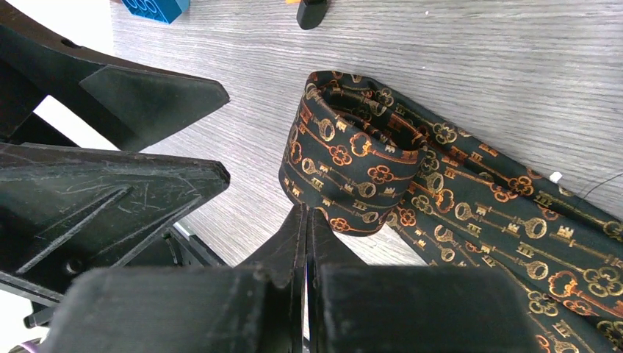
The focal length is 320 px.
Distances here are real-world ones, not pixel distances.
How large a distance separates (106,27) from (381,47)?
56.4 cm

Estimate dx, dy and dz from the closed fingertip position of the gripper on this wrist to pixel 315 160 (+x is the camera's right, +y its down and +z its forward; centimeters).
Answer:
(0.4, -2.5, 0.4)

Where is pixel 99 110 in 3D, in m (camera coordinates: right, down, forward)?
(-0.119, -0.037, 0.174)

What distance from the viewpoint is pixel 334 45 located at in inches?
7.83

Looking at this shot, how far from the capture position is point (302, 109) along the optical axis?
15.5 centimetres

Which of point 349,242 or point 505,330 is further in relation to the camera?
point 349,242

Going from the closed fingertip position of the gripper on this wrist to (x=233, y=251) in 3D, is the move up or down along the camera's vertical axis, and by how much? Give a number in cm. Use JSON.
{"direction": "down", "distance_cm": 6.1}

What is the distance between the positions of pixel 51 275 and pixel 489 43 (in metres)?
0.21

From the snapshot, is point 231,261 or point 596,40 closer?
point 596,40

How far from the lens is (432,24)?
6.13 inches

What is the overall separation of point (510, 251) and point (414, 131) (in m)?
0.07

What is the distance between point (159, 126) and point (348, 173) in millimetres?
119

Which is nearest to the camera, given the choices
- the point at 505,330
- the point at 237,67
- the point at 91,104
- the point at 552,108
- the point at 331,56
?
the point at 505,330

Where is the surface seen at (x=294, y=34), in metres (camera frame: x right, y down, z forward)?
(-0.013, -0.099, 0.221)

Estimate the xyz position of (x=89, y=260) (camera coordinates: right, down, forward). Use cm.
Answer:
(-9.5, 3.5, 13.4)

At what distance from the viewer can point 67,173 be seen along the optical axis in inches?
4.18

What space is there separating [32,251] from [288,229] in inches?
3.80

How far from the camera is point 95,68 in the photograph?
0.524ft

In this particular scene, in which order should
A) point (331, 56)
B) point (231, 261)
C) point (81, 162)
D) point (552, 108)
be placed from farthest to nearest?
point (231, 261), point (331, 56), point (552, 108), point (81, 162)

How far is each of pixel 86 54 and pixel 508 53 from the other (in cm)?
20.3

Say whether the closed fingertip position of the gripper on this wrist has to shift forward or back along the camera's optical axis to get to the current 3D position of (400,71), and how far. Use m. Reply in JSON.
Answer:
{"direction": "forward", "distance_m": 0.022}

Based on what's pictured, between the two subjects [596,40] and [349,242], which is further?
[349,242]

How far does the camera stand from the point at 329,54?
203 millimetres

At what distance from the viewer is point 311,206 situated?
16.4 cm

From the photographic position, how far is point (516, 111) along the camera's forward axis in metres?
0.14

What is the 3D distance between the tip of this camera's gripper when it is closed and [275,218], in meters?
0.13

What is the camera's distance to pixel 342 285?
33 mm
